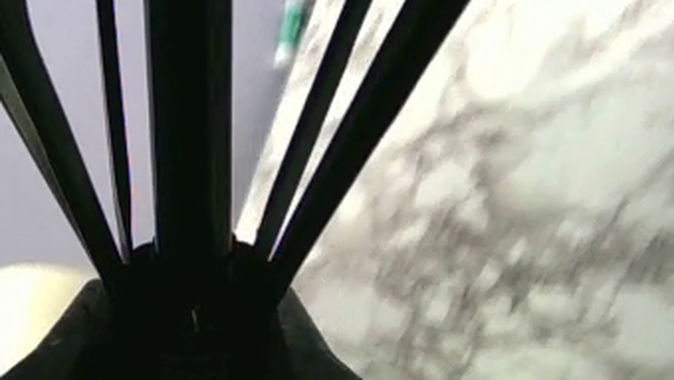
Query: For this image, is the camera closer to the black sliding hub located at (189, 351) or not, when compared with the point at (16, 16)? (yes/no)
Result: no
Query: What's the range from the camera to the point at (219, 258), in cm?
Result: roughly 11.9cm
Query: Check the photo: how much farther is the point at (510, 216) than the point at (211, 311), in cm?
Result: roughly 45.7cm
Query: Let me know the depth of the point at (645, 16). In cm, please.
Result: roughly 56.8cm
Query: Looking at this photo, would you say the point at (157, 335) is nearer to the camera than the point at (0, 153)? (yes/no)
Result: yes
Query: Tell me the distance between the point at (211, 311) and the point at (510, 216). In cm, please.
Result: roughly 47.5cm
